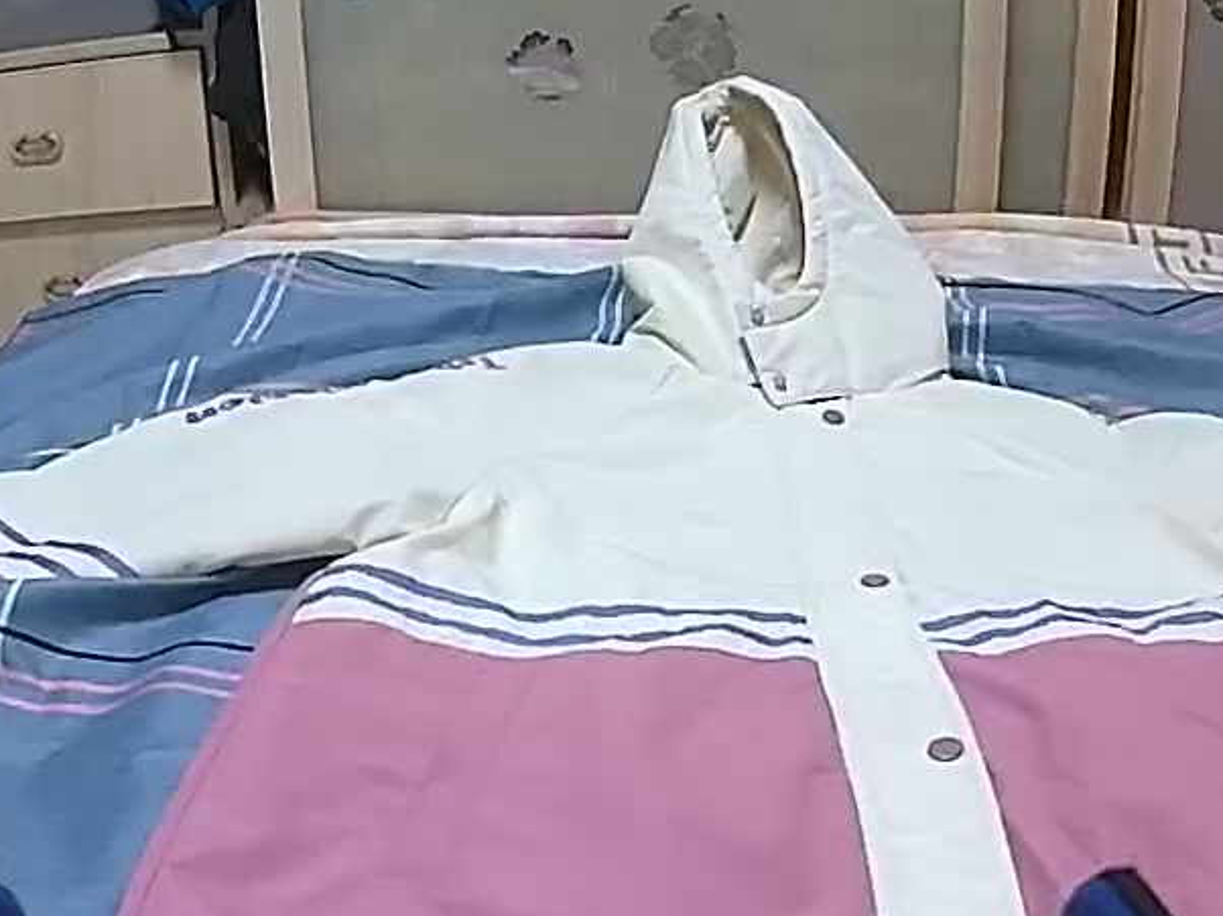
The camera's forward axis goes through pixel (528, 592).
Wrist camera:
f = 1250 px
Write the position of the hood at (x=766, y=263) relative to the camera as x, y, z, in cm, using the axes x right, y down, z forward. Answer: [16.4, -18.7, 87.8]
